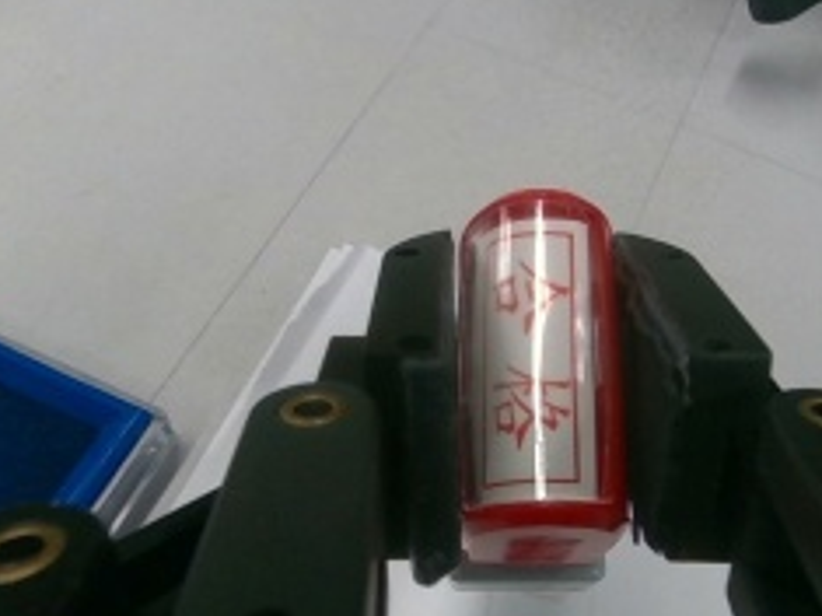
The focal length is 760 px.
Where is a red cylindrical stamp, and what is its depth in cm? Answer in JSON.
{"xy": [536, 309], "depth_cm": 10.2}
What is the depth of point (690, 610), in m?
0.178
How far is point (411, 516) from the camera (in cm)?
8.9
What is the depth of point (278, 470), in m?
0.070
